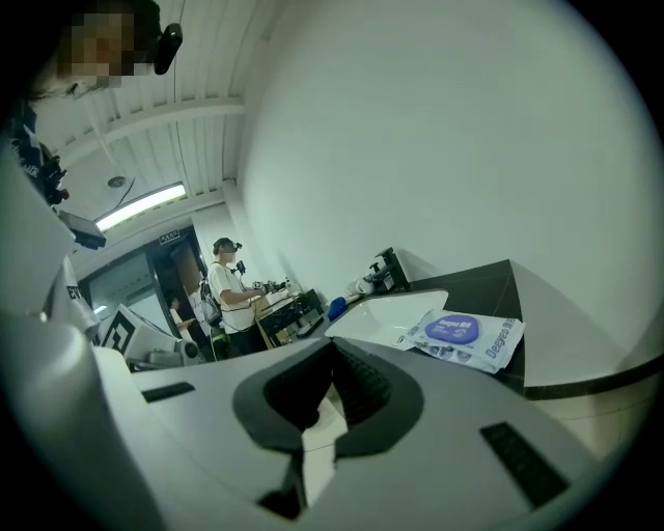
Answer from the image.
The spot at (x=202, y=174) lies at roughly 1.72 meters from the camera.
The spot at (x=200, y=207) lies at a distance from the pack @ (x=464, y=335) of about 3.17 meters.
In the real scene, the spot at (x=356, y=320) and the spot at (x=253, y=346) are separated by 1.14 meters, point to point.
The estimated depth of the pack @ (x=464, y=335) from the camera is 0.21 meters.
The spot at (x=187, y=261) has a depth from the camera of 2.17 meters.
